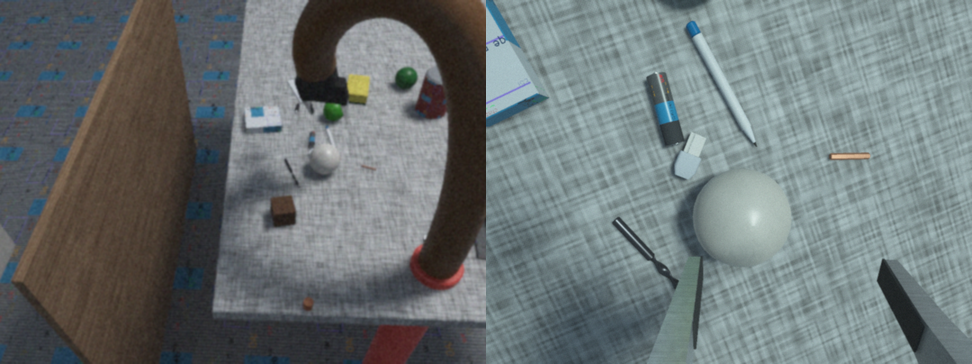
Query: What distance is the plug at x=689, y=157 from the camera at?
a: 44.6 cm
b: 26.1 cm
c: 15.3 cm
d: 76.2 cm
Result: b
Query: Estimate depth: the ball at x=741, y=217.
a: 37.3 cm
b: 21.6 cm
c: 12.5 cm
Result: b
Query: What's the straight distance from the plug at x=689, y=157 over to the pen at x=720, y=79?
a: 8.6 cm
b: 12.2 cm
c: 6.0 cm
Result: c
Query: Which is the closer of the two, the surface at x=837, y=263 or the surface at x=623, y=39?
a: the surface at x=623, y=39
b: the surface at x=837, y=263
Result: a
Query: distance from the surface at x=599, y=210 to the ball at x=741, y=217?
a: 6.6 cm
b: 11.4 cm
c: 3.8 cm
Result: b
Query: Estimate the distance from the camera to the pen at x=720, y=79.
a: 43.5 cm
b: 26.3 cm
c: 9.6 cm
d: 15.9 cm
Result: b
